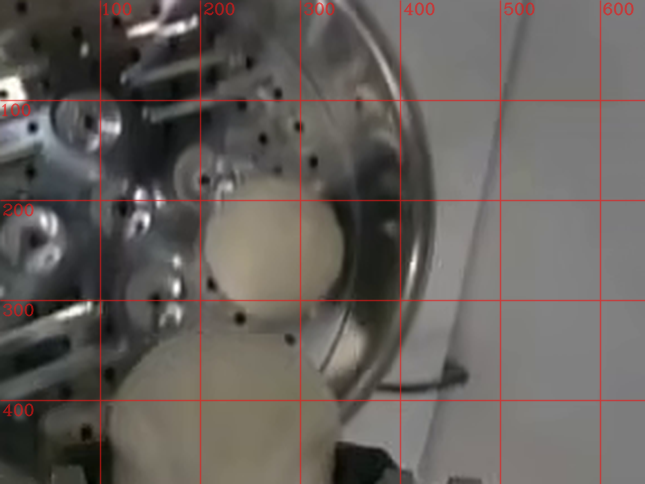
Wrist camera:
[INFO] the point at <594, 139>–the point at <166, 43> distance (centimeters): 45.6
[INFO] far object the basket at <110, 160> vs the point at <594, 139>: point at <594, 139>
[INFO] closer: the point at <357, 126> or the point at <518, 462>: point at <357, 126>
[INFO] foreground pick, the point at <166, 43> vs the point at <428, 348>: point at <166, 43>
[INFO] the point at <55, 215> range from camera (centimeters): 37.5
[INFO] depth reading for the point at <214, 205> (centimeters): 41.6
